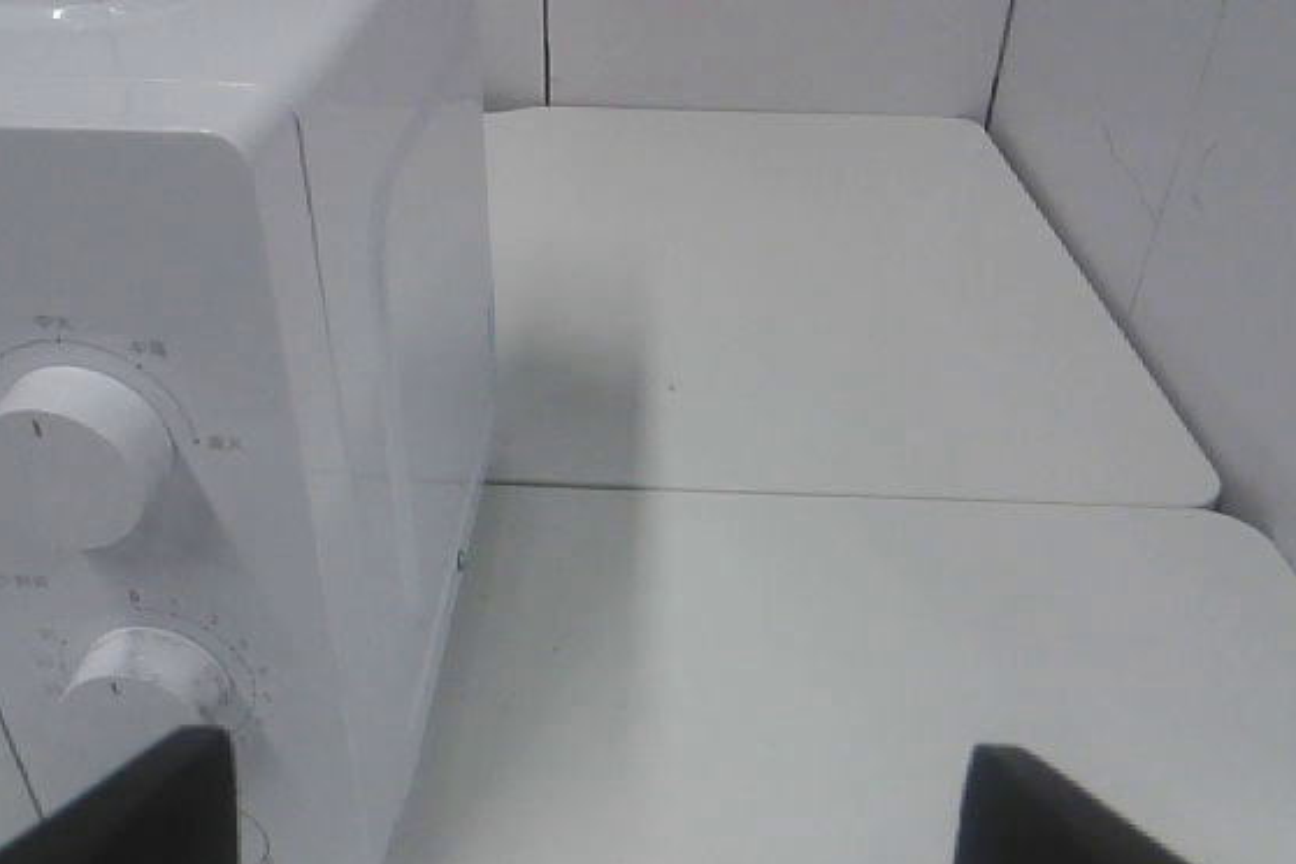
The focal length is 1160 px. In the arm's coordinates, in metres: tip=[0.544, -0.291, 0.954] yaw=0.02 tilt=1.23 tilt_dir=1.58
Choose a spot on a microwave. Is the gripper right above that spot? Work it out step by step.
Microwave: pixel (182, 365)
Going straight down, the gripper lands: below the picture
Offset right in the picture ≈ -0.088 m
Offset up in the picture ≈ 0.140 m
Picture right, in the arm's axes = (cos(yaw), sin(yaw)) = (cos(0.02), sin(0.02)) = (1.000, 0.020)
Picture up, in the arm's axes = (-sin(yaw), cos(yaw)) = (-0.020, 1.000)
Move = offset right × picture right + offset up × picture up = -0.088 × (1.000, 0.020) + 0.140 × (-0.020, 1.000) = (-0.091, 0.138) m
Target = tip + move = (0.544, -0.291) + (-0.091, 0.138) = (0.453, -0.153) m
Distance to move = √((-0.091)² + 0.138²) = 0.165 m
Lined up (within 0.02 m)? 0.165 ≥ 0.02, so no
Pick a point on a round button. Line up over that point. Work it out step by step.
Round button: pixel (75, 454)
Going straight down, the gripper lands: below the picture
Offset right in the picture ≈ -0.108 m
Offset up in the picture ≈ 0.123 m
Picture right, in the arm's axes = (cos(yaw), sin(yaw)) = (cos(0.02), sin(0.02)) = (1.000, 0.020)
Picture up, in the arm's axes = (-sin(yaw), cos(yaw)) = (-0.020, 1.000)
Move = offset right × picture right + offset up × picture up = -0.108 × (1.000, 0.020) + 0.123 × (-0.020, 1.000) = (-0.110, 0.121) m
Target = tip + move = (0.544, -0.291) + (-0.110, 0.121) = (0.434, -0.170) m
Distance to move = √((-0.110)² + 0.121²) = 0.164 m
Lined up already (within 0.02 m)? 0.164 ≥ 0.02, so no
